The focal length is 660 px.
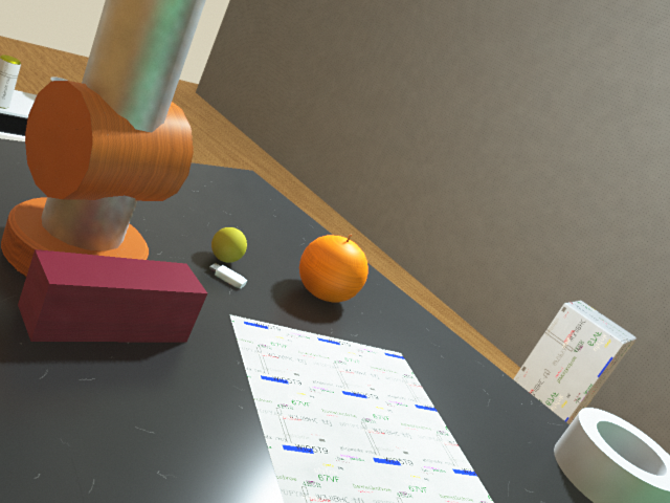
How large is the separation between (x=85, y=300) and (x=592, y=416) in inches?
20.75

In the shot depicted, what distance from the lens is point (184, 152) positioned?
1.892 feet

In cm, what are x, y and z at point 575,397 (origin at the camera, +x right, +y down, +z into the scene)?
(88.8, 54.1, 246.5)

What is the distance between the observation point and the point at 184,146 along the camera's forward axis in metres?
0.58

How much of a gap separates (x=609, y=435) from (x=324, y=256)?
36.6 centimetres

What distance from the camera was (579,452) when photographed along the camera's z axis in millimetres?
664

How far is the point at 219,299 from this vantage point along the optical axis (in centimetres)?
67.1

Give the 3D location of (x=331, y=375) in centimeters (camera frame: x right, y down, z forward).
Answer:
(-0.4, 12.1, 63.7)

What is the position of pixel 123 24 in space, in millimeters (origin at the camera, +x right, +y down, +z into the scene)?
(-164, -175, 499)

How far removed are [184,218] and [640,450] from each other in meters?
0.58

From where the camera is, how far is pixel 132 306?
1.713 ft

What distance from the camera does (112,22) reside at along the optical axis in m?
0.50

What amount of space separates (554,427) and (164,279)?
0.48 meters

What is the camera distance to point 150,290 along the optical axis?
1.718 feet

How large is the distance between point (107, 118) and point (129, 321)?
0.16 metres

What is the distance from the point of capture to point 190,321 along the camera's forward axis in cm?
56.6

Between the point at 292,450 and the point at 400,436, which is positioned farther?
the point at 400,436

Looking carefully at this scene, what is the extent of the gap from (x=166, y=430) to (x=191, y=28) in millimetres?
314

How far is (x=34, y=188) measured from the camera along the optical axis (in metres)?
0.70
